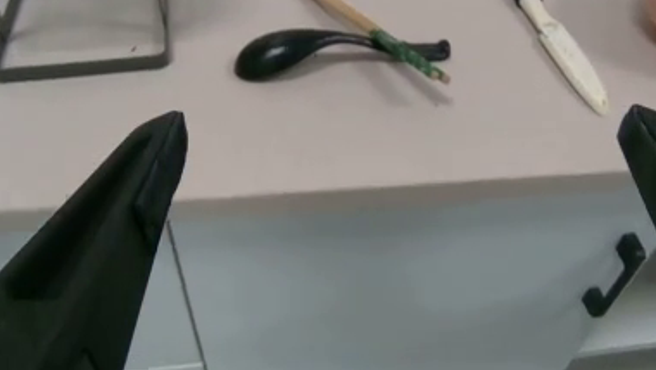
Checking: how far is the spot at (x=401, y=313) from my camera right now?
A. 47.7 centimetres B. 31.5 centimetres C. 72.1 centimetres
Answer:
A
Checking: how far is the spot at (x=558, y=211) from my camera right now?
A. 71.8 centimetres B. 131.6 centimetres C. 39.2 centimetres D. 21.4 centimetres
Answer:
C
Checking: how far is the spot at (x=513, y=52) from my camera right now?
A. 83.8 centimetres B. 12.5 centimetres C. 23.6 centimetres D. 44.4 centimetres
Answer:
D
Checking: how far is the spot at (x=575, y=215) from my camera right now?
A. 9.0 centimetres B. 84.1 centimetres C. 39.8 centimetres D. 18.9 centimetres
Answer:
C
